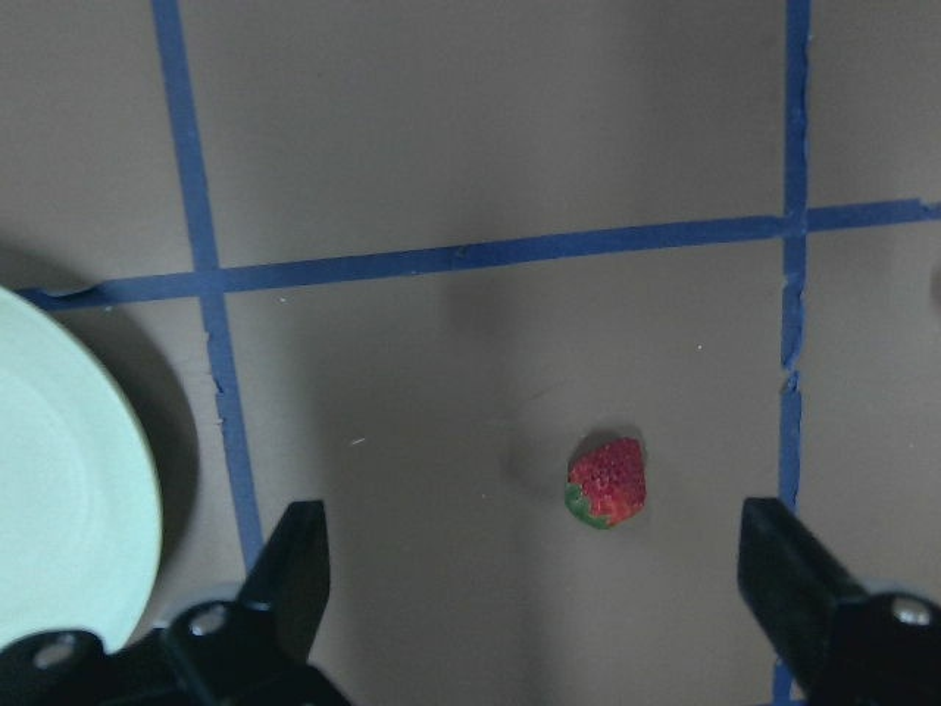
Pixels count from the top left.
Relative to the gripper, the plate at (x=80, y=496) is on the left.
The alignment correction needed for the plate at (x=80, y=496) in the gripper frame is 7.0 in to the left and 1.8 in down.
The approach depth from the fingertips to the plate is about 4.3 in.
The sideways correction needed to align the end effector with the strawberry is 1.4 in to the right.
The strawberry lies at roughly 10.7 in from the camera.
